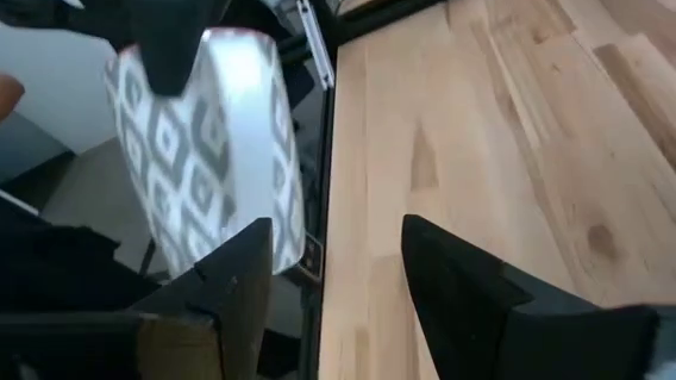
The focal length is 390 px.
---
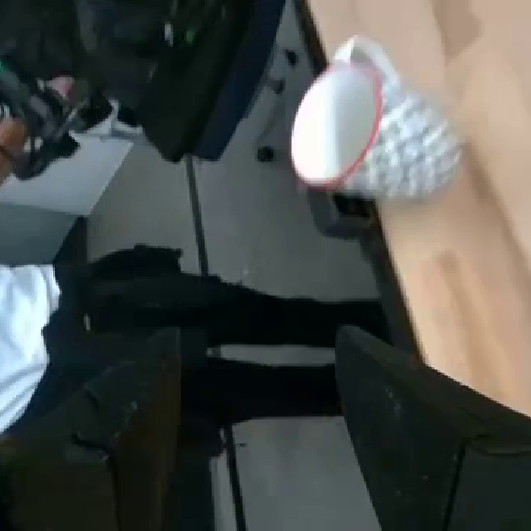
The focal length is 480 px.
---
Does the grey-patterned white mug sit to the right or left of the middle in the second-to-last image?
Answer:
left
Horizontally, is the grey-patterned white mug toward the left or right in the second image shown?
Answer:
right
